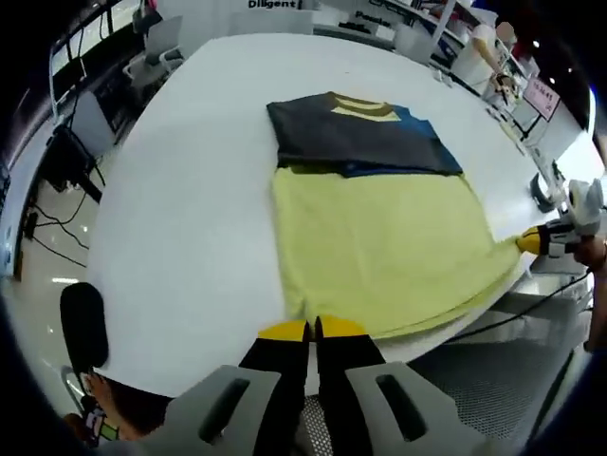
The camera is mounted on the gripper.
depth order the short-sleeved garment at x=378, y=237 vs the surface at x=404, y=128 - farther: surface at x=404, y=128
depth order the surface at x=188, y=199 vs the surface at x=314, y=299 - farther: surface at x=188, y=199
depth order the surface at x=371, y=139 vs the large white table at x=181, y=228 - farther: surface at x=371, y=139
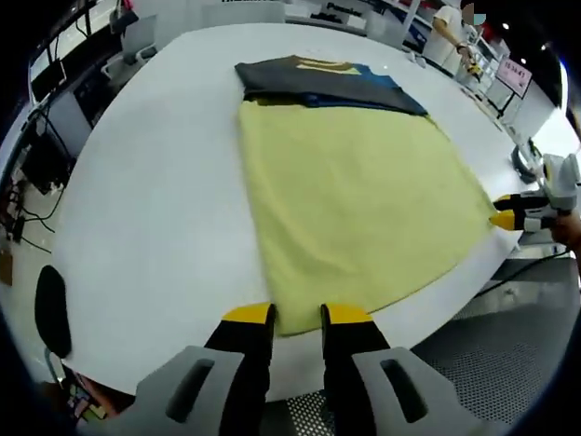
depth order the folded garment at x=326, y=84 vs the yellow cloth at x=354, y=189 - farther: folded garment
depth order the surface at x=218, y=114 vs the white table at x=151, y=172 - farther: surface at x=218, y=114
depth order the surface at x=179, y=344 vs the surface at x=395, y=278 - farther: surface at x=395, y=278
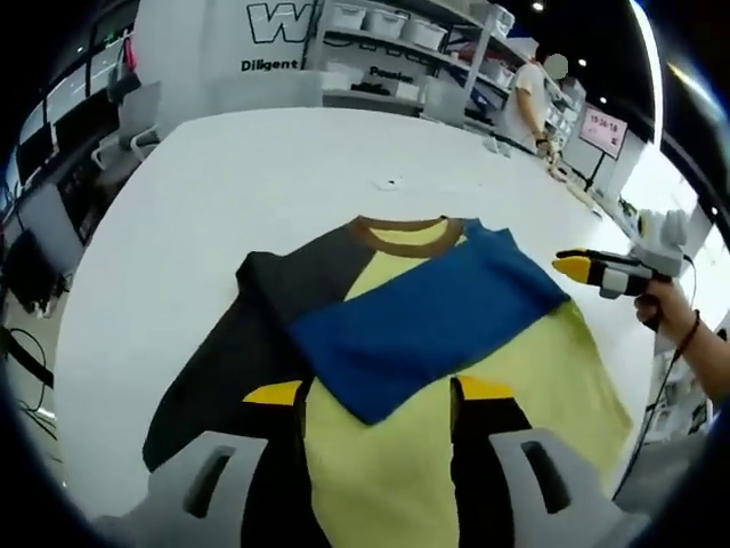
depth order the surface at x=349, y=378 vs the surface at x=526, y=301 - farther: surface at x=526, y=301
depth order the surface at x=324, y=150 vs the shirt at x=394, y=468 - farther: surface at x=324, y=150
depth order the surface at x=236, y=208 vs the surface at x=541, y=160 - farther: surface at x=541, y=160
